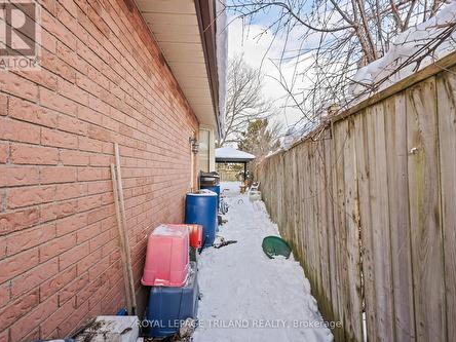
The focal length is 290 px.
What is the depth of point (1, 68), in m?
1.165
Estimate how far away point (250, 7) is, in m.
2.147
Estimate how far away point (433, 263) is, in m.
1.244
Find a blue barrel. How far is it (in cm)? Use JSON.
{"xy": [202, 213], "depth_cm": 410.5}
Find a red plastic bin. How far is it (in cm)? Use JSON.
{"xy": [166, 257], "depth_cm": 225.1}
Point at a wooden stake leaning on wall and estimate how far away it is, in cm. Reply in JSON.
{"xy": [124, 229], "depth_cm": 195.8}
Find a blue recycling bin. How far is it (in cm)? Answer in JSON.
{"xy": [172, 306], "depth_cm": 216.5}
